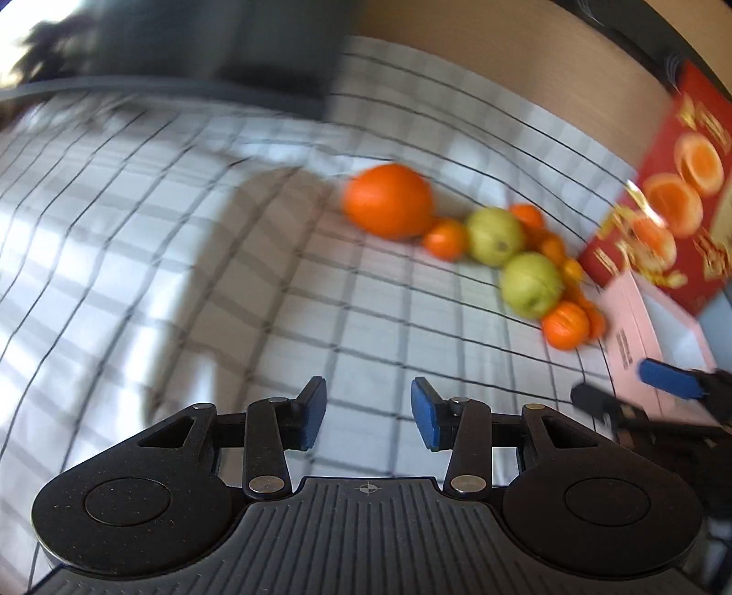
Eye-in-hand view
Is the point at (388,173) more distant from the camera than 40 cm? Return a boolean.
False
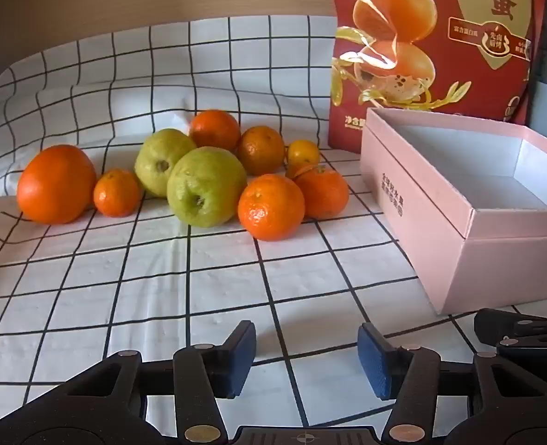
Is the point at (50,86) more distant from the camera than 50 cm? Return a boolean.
False
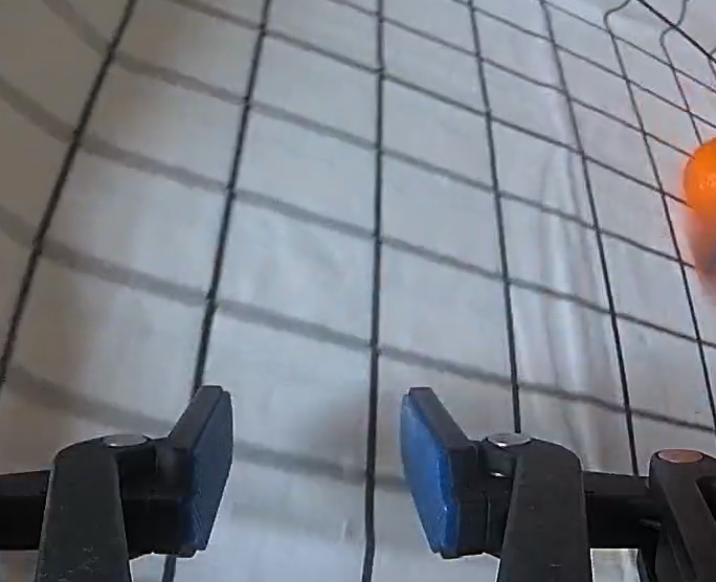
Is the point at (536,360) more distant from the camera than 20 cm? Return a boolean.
True
